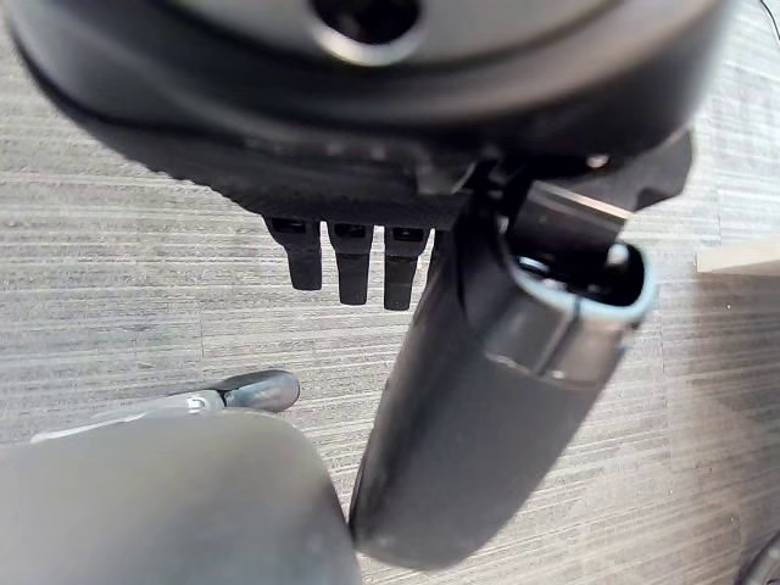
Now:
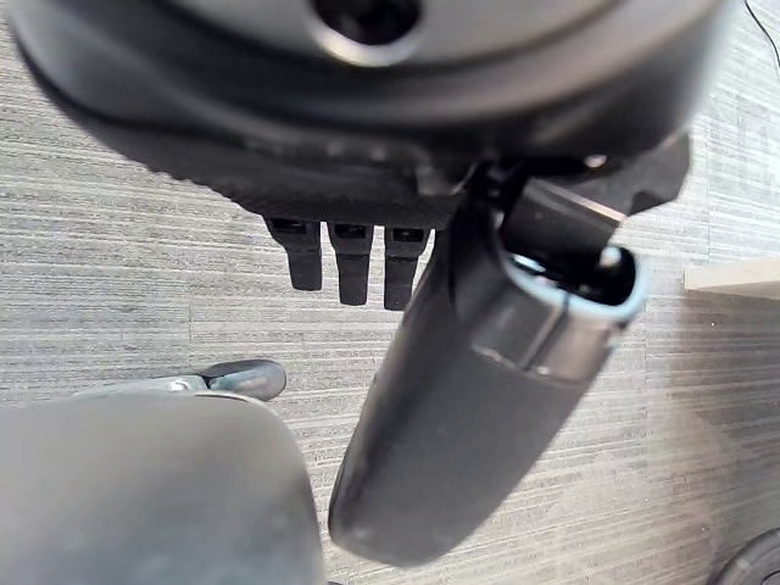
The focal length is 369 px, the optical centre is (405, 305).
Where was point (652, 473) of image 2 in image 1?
[676, 464]
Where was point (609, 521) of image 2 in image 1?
[635, 514]
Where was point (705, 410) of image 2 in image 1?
[726, 395]
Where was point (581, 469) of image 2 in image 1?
[603, 464]
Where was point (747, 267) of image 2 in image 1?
[761, 247]
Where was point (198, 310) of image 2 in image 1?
[208, 324]
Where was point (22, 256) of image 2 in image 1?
[34, 283]
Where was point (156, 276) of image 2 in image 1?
[166, 293]
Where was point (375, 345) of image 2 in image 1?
[386, 349]
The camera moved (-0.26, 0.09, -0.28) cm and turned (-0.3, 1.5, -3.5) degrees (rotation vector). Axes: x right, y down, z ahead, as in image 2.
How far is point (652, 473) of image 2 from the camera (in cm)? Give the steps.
In image 1: (676, 464)
Lens distortion: small
Corrected for the turn = (676, 464) rotated by (0.3, -1.5, 3.5) degrees = (651, 474)
Shift in x = 651 − 652 = -1 px, too small to triangulate
Depth ≈ 90.1 cm
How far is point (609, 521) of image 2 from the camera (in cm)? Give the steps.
In image 1: (635, 514)
Lens distortion: small
Corrected for the turn = (635, 514) rotated by (0.3, -1.5, 3.5) degrees = (608, 521)
Shift in x = 608 − 609 = -1 px, too small to triangulate
Depth ≈ 84.8 cm
